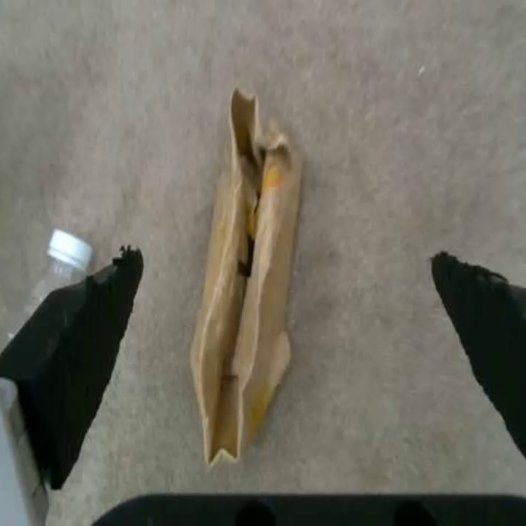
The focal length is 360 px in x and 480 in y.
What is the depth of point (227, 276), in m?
0.252
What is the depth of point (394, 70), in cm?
30.1
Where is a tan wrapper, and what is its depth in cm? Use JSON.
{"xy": [245, 291], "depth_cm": 25.8}
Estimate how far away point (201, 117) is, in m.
0.329
